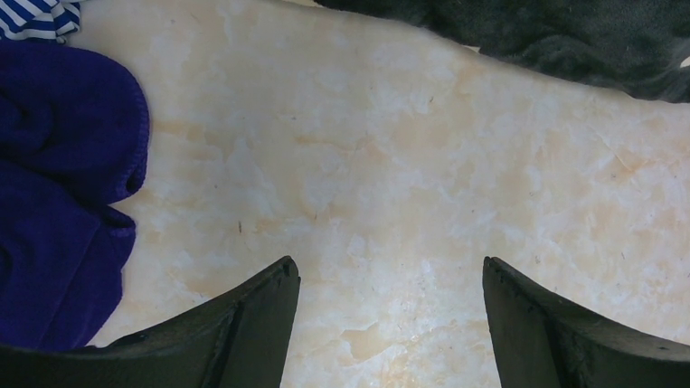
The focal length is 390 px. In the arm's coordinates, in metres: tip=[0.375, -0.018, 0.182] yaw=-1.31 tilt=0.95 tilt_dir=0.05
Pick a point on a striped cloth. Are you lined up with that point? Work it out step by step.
Striped cloth: at (38, 20)
Going straight down, the gripper lands at: (332, 251)
Offset right in the image ≈ -0.177 m
Offset up in the image ≈ 0.136 m
Image right, in the arm's axes = (cos(yaw), sin(yaw)) = (cos(-1.31), sin(-1.31)) = (0.258, -0.966)
Image up, in the arm's axes = (-sin(yaw), cos(yaw)) = (0.966, 0.258)
Move = offset right × image right + offset up × image up = -0.177 × (0.258, -0.966) + 0.136 × (0.966, 0.258) = (0.086, 0.206) m
Target = tip + move = (0.375, -0.018) + (0.086, 0.206) = (0.461, 0.188) m
Length of the move = √(0.086² + 0.206²) = 0.223 m
Lined up (within 0.02 m)? 0.223 ≥ 0.02, so no
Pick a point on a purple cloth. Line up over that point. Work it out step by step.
Purple cloth: at (72, 103)
Going straight down, the gripper lands at: (332, 251)
Offset right in the image ≈ -0.168 m
Offset up in the image ≈ 0.096 m
Image right, in the arm's axes = (cos(yaw), sin(yaw)) = (cos(-1.31), sin(-1.31)) = (0.258, -0.966)
Image up, in the arm's axes = (-sin(yaw), cos(yaw)) = (0.966, 0.258)
Move = offset right × image right + offset up × image up = -0.168 × (0.258, -0.966) + 0.096 × (0.966, 0.258) = (0.049, 0.187) m
Target = tip + move = (0.375, -0.018) + (0.049, 0.187) = (0.424, 0.169) m
Length of the move = √(0.049² + 0.187²) = 0.193 m
Lined up already (within 0.02 m)? 0.193 ≥ 0.02, so no
